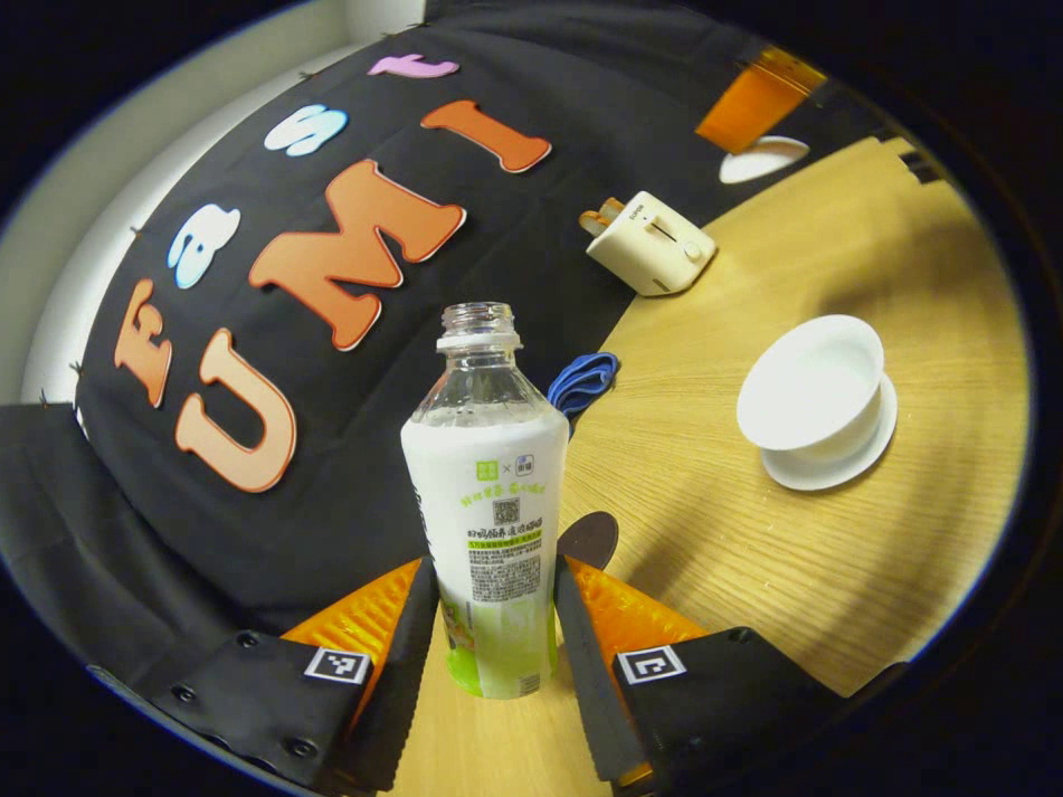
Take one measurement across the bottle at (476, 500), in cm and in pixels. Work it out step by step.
Physical span ≈ 4.7 cm
Edge pixels: (417, 500), (559, 500)
Span in pixels = 559 - 417 = 142 px
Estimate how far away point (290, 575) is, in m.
0.615
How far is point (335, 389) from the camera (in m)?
0.575
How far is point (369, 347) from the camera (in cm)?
56.7
